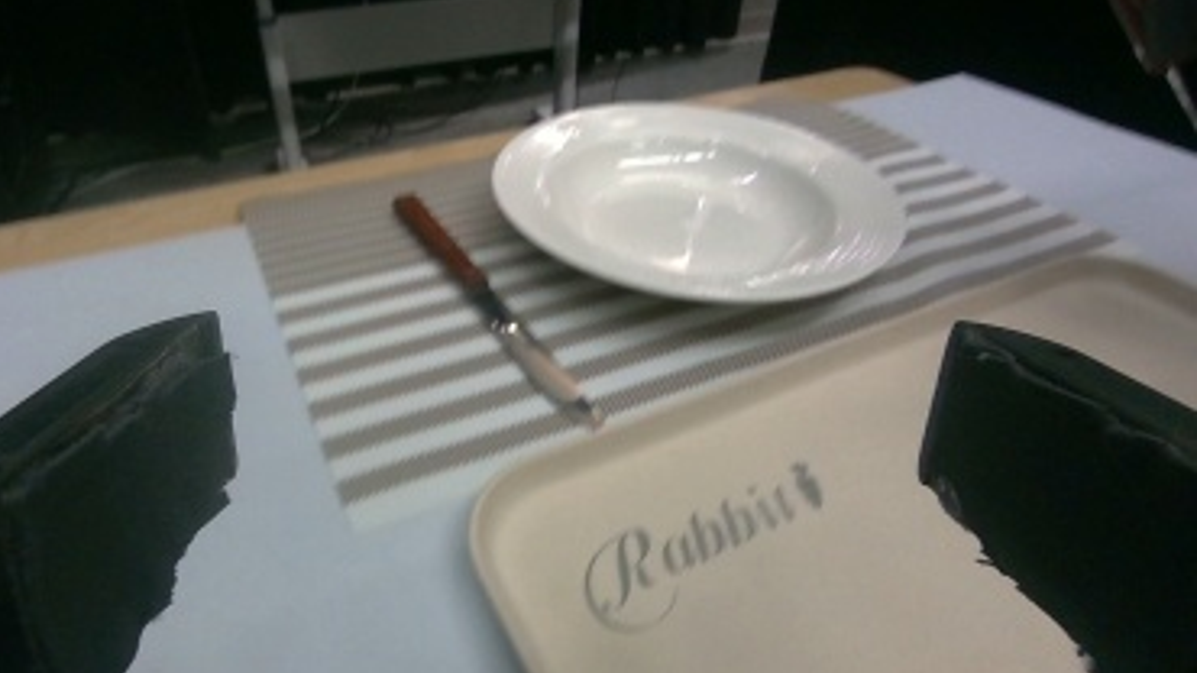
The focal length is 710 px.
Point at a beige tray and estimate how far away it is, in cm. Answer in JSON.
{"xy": [845, 609], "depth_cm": 21.8}
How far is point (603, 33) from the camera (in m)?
2.45
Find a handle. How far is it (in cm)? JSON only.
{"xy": [409, 205], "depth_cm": 40.3}
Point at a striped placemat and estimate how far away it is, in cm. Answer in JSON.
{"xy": [428, 409], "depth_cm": 28.9}
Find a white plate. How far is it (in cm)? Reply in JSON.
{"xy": [703, 205], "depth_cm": 41.1}
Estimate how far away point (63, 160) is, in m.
1.83
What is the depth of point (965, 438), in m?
0.08
